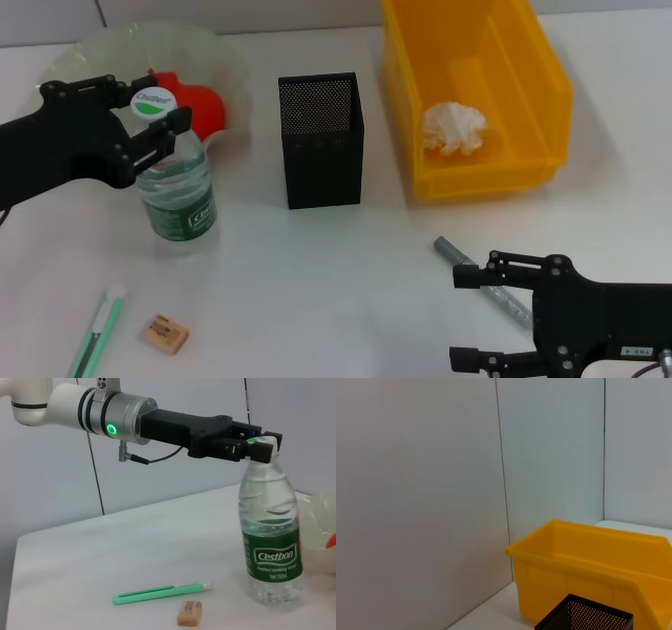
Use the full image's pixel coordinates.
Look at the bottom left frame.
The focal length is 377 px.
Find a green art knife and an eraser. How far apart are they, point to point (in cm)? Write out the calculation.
Green art knife: pixel (160, 593), depth ≈ 47.7 cm
Eraser: pixel (188, 612), depth ≈ 41.4 cm
Offset across the image ≈ 2.8 cm
Depth offset = 47.7 - 41.4 = 6.3 cm
Straight-line distance = √(offset across the image² + depth offset²) = √(2.8² + 6.3²) = 6.9 cm
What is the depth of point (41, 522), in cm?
85.7
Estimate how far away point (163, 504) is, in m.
0.893
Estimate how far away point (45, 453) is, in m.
0.833
